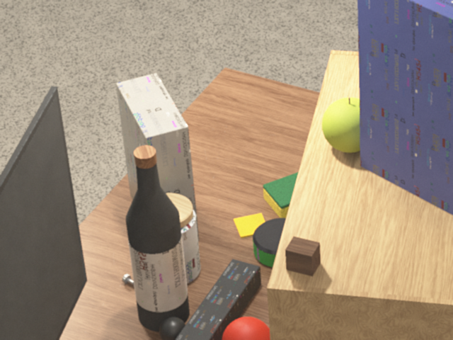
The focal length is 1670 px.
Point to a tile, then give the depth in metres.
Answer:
(248, 224), 2.591 metres

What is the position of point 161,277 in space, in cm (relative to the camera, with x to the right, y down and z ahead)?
(-9.2, 15.1, 235.4)

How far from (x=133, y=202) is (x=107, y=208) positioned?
1.132ft

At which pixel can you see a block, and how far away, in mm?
(303,256), 1999 mm

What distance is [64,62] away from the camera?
439.2cm

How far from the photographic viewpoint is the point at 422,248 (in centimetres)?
204.1

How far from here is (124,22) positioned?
178.20 inches

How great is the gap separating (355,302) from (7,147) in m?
2.247

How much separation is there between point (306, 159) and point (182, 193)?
0.358 metres

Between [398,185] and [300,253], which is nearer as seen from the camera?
[300,253]

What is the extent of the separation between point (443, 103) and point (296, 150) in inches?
29.81

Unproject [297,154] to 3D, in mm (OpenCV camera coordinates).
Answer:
(116, -25, 2728)

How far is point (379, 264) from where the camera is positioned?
2023 millimetres

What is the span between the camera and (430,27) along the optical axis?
1.946 meters

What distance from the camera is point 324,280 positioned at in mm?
2006

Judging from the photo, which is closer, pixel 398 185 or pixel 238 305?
pixel 398 185

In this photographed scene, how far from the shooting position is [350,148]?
2.171 m

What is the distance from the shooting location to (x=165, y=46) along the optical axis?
4.422 metres
